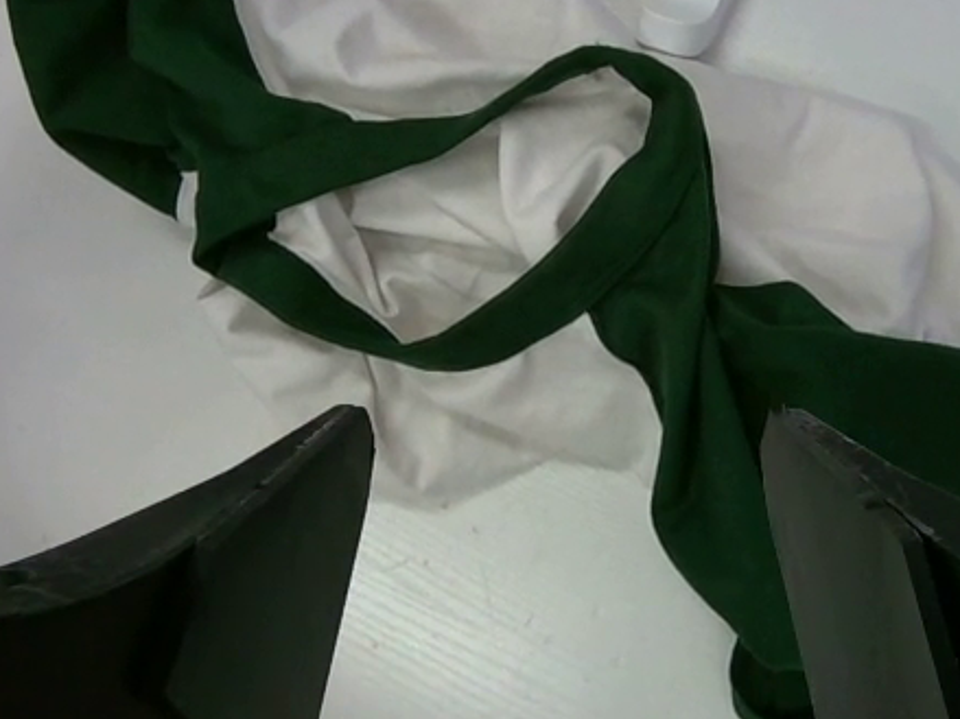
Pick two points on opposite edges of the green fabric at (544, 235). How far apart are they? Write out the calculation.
Physical size ≈ 13.6 cm
Edges: (432, 368), (678, 78)
Apparent size = √((678 − 432)² + (368 − 78)²) = 380 px
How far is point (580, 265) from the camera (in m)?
0.298
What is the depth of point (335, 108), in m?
0.331
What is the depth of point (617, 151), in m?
0.309
